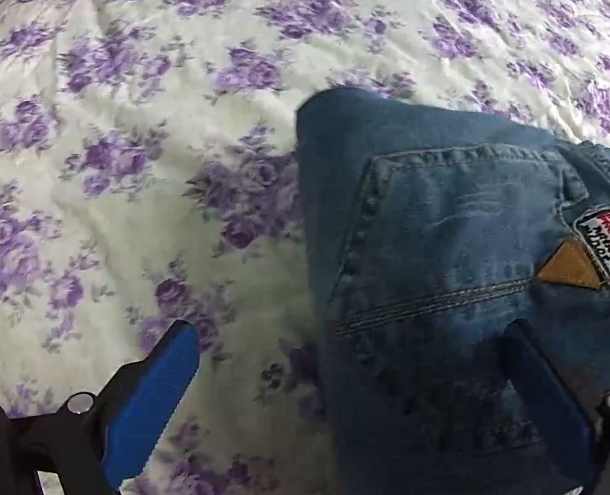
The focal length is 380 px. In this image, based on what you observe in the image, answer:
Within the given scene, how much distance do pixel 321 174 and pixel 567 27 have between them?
1.304ft

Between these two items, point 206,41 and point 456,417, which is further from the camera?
point 206,41

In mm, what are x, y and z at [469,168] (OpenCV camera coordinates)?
(59, -28, 124)

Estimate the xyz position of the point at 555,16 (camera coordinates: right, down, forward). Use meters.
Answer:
(0.282, -0.265, 0.302)

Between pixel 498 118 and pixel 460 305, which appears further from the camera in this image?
pixel 498 118

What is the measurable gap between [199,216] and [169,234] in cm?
1.8

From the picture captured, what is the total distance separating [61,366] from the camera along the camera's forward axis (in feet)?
0.479

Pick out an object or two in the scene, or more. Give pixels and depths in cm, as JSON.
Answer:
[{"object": "folded jeans", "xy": [452, 284], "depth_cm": 11.0}, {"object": "floral bedspread", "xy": [172, 74], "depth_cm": 22.0}]

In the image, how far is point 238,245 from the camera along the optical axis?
0.185m

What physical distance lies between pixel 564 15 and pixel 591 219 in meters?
0.380

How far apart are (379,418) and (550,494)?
0.233ft

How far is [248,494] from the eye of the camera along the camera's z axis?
0.140 meters

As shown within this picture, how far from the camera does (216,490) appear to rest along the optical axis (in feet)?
0.458

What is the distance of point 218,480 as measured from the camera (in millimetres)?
141

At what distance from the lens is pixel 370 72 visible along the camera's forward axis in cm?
23.0

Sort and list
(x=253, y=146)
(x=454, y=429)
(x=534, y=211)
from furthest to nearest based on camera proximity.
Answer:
(x=253, y=146), (x=534, y=211), (x=454, y=429)

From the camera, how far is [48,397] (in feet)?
0.449

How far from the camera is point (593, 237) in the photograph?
0.111m
